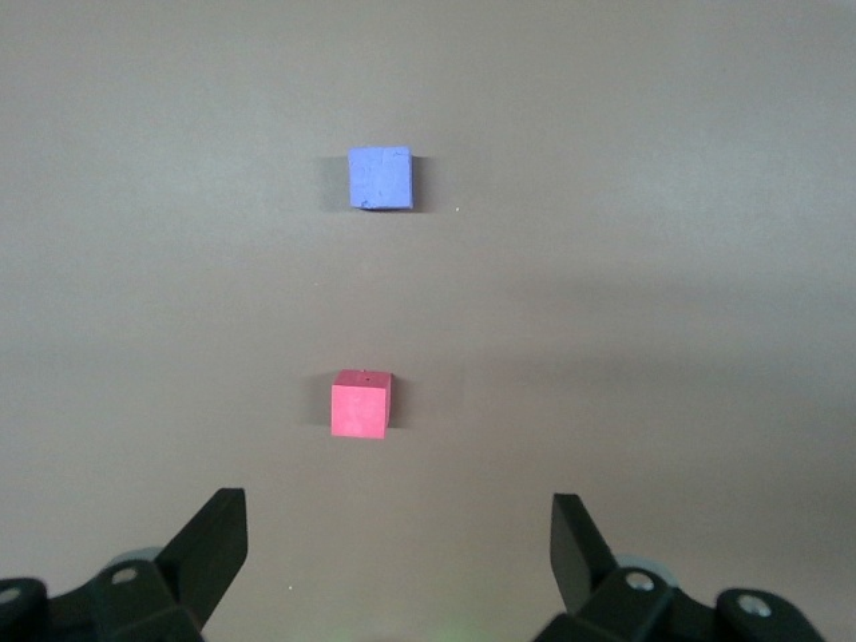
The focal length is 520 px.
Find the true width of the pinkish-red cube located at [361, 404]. 6.6 centimeters
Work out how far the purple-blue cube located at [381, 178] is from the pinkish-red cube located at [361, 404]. 24.1 centimeters
